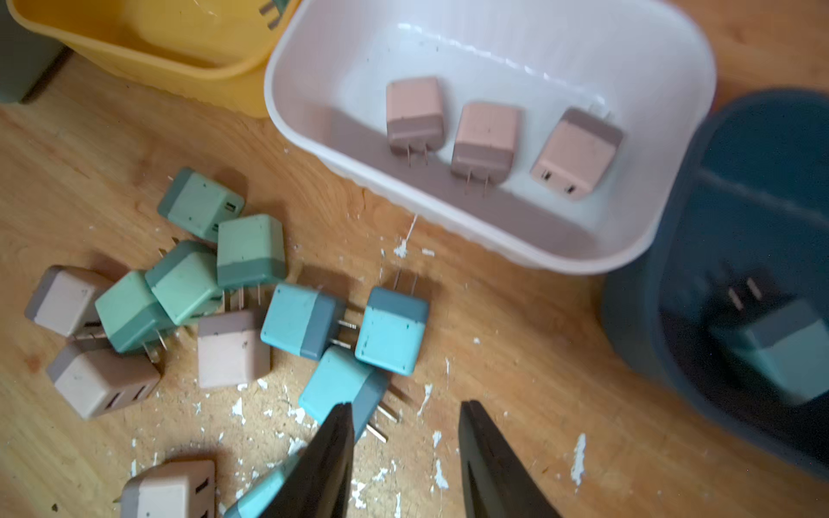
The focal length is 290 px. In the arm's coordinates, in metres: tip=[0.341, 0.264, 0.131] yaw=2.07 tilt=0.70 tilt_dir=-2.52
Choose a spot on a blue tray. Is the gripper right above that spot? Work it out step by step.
Blue tray: at (637, 305)
Going straight down, the gripper lands at: (422, 369)
Gap right in the picture: about 0.109 m
Gap up in the picture: about 0.037 m
Picture right, in the arm's axes = (cos(yaw), sin(yaw)) = (cos(2.07), sin(2.07)) = (-0.479, 0.878)
Picture up, in the arm's axes = (-sin(yaw), cos(yaw)) = (-0.878, -0.479)
Move = gap right * picture right + gap up * picture up = 0.109 * (-0.479, 0.878) + 0.037 * (-0.878, -0.479) = (-0.085, 0.078) m
Target = tip + move = (0.341, 0.264) + (-0.085, 0.078) = (0.256, 0.342) m
Distance to move = sqrt((-0.085)^2 + 0.078^2) = 0.115 m
Lined up (within 0.02 m)? 0.115 >= 0.02, so no
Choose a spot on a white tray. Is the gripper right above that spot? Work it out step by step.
White tray: at (650, 58)
Going straight down, the gripper lands at: (422, 369)
Gap right in the picture: about 0.147 m
Gap up in the picture: about 0.182 m
Picture right, in the arm's axes = (cos(yaw), sin(yaw)) = (cos(2.07), sin(2.07)) = (-0.479, 0.878)
Picture up, in the arm's axes = (-sin(yaw), cos(yaw)) = (-0.878, -0.479)
Move = gap right * picture right + gap up * picture up = 0.147 * (-0.479, 0.878) + 0.182 * (-0.878, -0.479) = (-0.230, 0.042) m
Target = tip + move = (0.341, 0.264) + (-0.230, 0.042) = (0.111, 0.306) m
Distance to move = sqrt((-0.230)^2 + 0.042^2) = 0.234 m
Lined up (within 0.02 m)? 0.234 >= 0.02, so no
